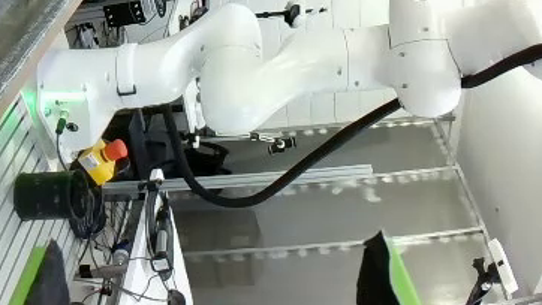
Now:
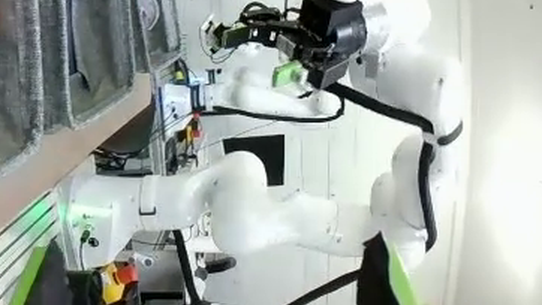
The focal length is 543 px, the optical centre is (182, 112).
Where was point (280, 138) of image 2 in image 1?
out of view
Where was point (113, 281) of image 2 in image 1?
[101, 160]
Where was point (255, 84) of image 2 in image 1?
out of view
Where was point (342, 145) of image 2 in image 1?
out of view
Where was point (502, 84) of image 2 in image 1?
out of view
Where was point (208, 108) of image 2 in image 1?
out of view
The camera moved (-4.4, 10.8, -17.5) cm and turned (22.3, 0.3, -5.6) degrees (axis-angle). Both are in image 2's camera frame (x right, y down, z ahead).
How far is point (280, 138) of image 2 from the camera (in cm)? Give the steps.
Same point in image 1: out of view, so can't triangulate
Depth by eye ≈ 303.9 cm
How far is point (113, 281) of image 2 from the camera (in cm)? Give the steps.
Same point in image 1: (101, 160)
Lens distortion: too large to triangulate
Depth by eye ≈ 112.0 cm
